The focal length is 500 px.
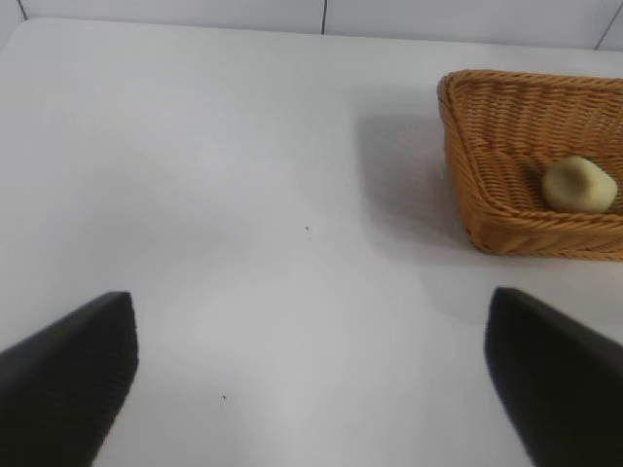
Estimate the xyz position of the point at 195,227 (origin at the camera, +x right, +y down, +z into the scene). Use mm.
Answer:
(-111, 6, 456)

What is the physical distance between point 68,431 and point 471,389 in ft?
1.113

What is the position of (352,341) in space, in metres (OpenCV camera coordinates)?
(0.028, 0.096, 0.396)

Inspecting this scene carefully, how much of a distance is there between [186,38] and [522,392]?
2.102 feet

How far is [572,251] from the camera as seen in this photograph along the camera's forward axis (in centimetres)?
43.7

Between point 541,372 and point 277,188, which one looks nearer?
point 541,372

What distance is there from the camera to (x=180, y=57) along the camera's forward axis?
621 millimetres

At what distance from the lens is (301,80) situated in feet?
2.007

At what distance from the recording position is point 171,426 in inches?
13.52

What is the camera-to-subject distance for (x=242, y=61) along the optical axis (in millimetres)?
626

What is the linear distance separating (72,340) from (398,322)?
1.117 feet

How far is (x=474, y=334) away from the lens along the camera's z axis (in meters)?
0.409

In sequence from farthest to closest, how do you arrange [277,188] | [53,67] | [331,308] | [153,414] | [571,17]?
[571,17]
[53,67]
[277,188]
[331,308]
[153,414]

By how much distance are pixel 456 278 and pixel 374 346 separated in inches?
4.06

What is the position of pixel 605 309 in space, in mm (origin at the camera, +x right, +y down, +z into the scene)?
(247, 77, 434)

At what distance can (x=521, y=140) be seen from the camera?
0.539m

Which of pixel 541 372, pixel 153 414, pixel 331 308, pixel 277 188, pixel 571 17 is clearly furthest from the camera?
pixel 571 17

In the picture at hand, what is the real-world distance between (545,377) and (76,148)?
0.510 meters

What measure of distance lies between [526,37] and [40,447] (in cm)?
76.5

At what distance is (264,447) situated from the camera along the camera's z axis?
1.113 feet

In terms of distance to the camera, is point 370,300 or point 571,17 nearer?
point 370,300

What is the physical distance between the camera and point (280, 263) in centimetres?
43.9

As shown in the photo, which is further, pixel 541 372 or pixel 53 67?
pixel 53 67
